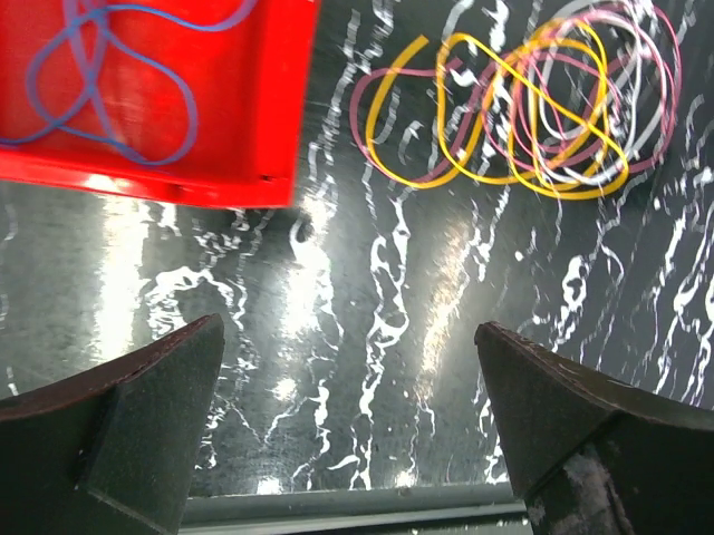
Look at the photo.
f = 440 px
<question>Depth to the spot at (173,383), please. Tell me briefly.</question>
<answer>Around 10.4 centimetres.</answer>
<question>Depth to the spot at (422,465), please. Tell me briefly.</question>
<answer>Around 34.6 centimetres.</answer>
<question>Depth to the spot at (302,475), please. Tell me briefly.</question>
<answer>Around 31.4 centimetres.</answer>
